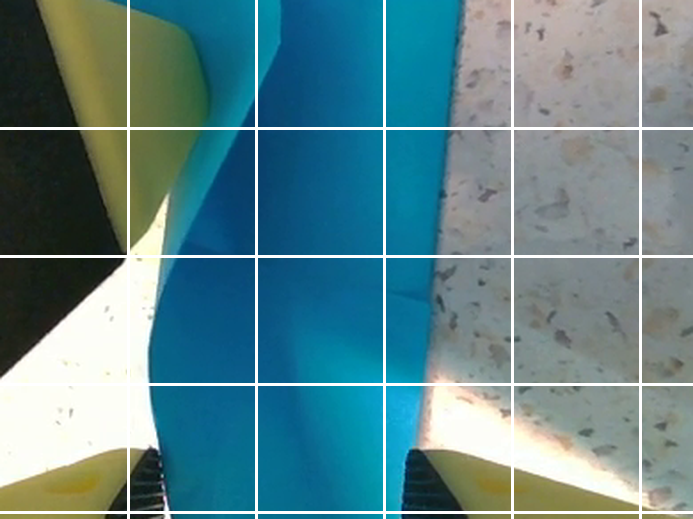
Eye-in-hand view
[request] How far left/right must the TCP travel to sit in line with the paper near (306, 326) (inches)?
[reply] right 0.2 inches
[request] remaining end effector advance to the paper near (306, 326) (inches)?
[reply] 1.4 inches
